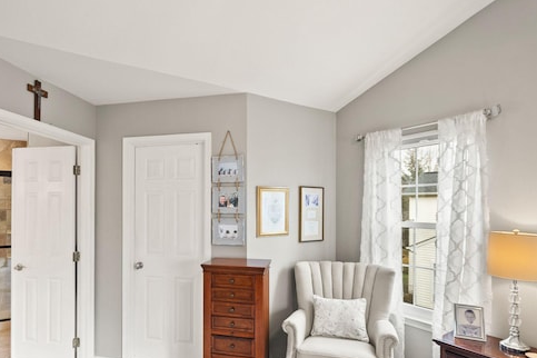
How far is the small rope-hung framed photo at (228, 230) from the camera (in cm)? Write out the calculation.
Edges: (211, 230), (244, 230)
Actual size ≈ 28.8 cm
Apparent size = 244 − 211 = 33 px
Focal length ≈ 310 px
Distance from the camera = focal length × actual size / apparent size = 310 × 28.8 / 33 = 270.5 cm
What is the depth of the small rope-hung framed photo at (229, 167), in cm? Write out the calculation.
Edges: (212, 169), (243, 169)
Actual size ≈ 27.0 cm
Apparent size = 243 − 212 = 31 px
Distance from the camera = focal length × actual size / apparent size = 310 × 27.0 / 31 = 270.0 cm
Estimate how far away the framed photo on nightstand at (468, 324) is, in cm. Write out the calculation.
Edges: (469, 305), (469, 339)
Actual size ≈ 21.9 cm
Apparent size = 339 − 305 = 34 px
Distance from the camera = focal length × actual size / apparent size = 310 × 21.9 / 34 = 199.7 cm
